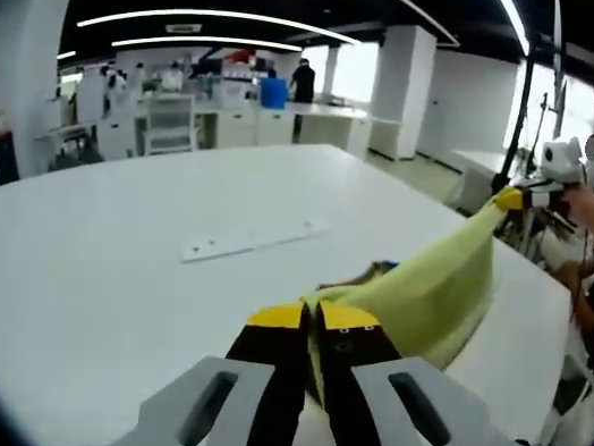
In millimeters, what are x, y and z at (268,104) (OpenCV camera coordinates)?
(-320, -1234, 2322)

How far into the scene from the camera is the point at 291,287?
0.35 m

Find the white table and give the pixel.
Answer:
[109,262]

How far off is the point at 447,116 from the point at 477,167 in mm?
2944

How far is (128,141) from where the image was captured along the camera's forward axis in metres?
1.56

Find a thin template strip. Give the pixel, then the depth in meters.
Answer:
[253,240], 0.433 meters

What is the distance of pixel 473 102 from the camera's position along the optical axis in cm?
312.5

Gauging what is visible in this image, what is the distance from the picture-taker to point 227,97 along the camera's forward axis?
1902 millimetres

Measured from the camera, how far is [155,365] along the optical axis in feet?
0.67

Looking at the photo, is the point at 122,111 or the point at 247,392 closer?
the point at 247,392

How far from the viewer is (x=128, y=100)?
1470 millimetres

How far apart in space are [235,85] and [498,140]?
4.24 m

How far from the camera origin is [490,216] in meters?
0.26

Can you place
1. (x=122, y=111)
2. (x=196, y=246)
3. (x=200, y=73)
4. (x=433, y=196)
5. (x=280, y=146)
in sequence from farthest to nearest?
(x=200, y=73) → (x=433, y=196) → (x=122, y=111) → (x=280, y=146) → (x=196, y=246)

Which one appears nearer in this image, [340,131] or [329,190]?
[329,190]

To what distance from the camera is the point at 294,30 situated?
184.88 inches

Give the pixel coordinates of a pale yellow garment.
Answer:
[426,285]

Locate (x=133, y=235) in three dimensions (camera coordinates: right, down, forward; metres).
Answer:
(-0.315, 0.031, 0.387)

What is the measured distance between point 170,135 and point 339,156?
154.2 cm

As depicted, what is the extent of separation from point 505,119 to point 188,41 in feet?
23.70
